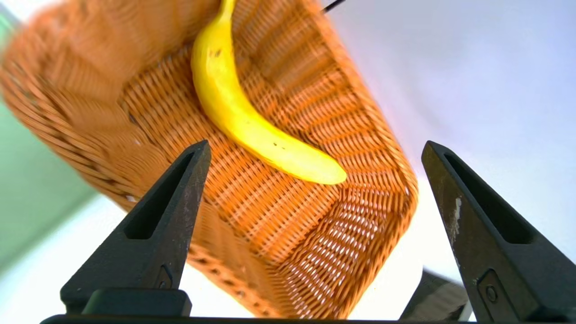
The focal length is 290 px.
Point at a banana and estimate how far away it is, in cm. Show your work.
Location: (289, 154)
Endpoints: (202, 29), (298, 178)
Size in pixels = sqrt((298 - 202)^2 + (178 - 29)^2) = 177 px
Actual size ≈ 15.1 cm
Depth = focal length * actual size / size in pixels = 290 * 15.1 / 177 = 24.7 cm
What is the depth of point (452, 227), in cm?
9.7
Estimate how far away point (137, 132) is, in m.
0.23
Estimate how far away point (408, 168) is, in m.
0.29
